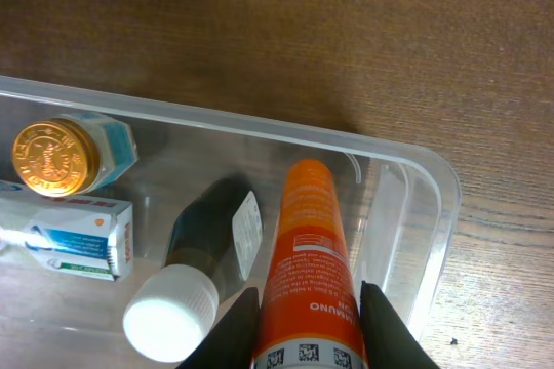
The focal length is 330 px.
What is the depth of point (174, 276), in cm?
12.3
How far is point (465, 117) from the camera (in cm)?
20.4
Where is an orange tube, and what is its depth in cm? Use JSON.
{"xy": [310, 332], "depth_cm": 7.1}
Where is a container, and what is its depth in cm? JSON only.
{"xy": [75, 153], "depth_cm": 16.4}
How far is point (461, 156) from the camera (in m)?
0.210
